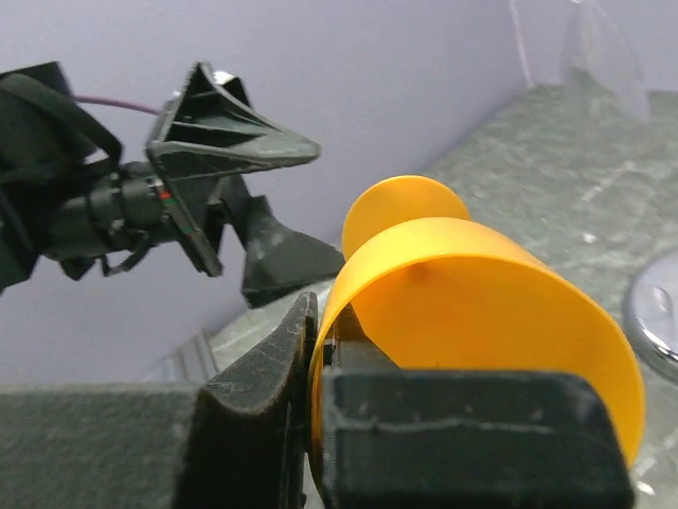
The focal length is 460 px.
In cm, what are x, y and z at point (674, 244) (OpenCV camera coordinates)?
(32.0, -1.0, 43.0)

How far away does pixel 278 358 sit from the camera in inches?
3.60

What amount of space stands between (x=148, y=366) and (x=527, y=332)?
68.8cm

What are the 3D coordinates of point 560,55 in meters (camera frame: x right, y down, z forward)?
(0.355, -0.317, 0.723)

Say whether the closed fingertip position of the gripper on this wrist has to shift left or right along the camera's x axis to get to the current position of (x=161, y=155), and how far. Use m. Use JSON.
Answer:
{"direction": "left", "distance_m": 0.084}

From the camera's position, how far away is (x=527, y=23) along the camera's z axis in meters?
0.745

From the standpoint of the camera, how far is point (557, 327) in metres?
0.126

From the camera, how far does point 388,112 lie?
71.8cm

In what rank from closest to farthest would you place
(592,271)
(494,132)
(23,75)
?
(23,75)
(592,271)
(494,132)

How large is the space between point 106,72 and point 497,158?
536mm

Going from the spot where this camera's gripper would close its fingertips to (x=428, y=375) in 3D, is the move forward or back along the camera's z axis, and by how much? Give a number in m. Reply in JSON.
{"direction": "back", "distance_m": 0.115}

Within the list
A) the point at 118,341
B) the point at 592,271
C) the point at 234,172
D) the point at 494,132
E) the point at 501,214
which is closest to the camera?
the point at 234,172

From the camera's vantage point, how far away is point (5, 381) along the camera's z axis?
62.8 cm

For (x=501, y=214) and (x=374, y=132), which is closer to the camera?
(x=501, y=214)

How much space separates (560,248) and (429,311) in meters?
0.402

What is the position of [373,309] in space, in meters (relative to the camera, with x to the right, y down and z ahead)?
(0.012, 0.018, 0.155)

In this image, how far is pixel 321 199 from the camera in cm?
72.1

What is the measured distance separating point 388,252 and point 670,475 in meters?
0.322

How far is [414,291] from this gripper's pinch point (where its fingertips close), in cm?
3.0

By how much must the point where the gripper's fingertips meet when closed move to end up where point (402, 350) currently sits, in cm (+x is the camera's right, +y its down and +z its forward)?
(2.5, 1.5, 0.7)

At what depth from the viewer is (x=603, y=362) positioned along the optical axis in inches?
4.49

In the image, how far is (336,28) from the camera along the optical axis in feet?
2.105

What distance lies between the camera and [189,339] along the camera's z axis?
721 millimetres

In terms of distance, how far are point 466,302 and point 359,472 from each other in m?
0.125

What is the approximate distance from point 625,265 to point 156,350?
0.632m

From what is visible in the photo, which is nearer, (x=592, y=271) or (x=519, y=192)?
(x=592, y=271)

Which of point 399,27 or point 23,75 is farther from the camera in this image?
point 399,27
